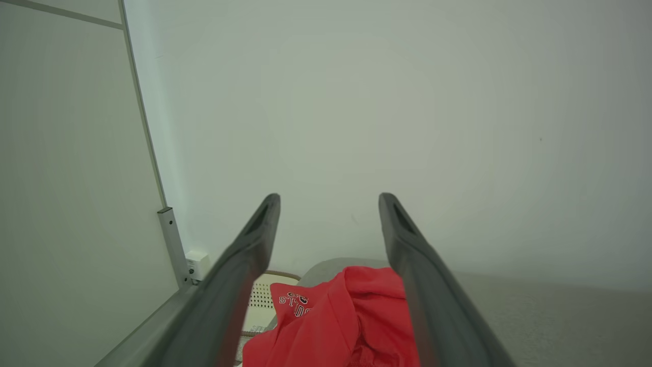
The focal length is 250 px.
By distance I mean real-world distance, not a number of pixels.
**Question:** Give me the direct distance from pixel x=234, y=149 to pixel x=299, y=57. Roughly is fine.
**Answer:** roughly 0.29 m

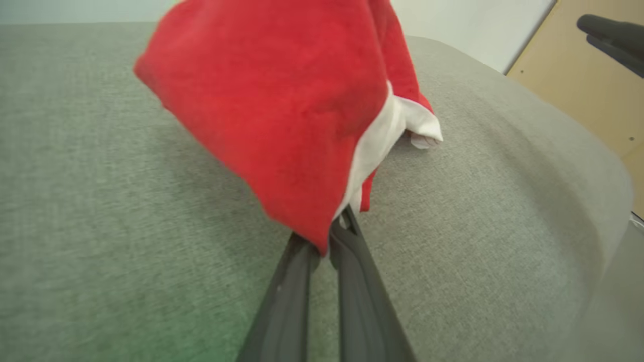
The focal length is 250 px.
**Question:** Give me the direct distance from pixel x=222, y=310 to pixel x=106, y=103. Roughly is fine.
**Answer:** roughly 0.14 m

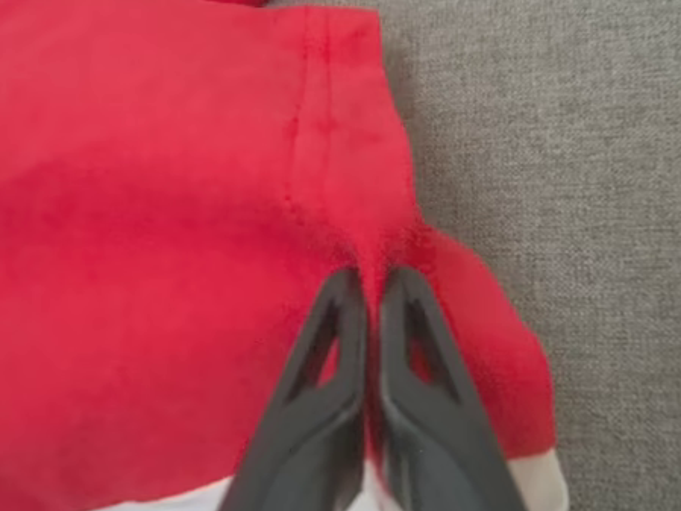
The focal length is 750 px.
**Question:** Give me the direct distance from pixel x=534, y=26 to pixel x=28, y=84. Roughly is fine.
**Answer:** roughly 0.12 m

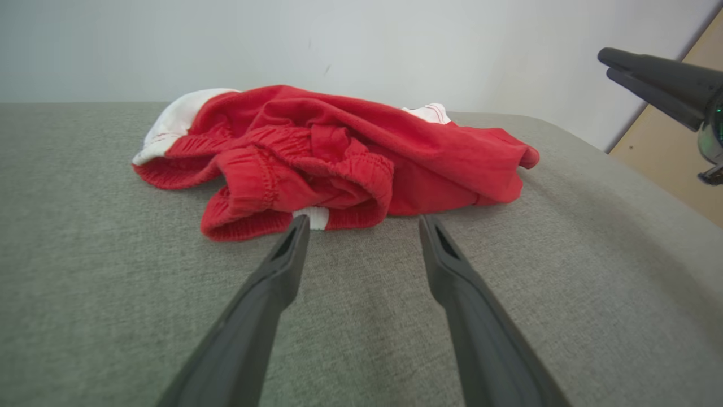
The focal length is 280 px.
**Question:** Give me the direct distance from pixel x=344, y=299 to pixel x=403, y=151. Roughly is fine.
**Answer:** roughly 0.08 m

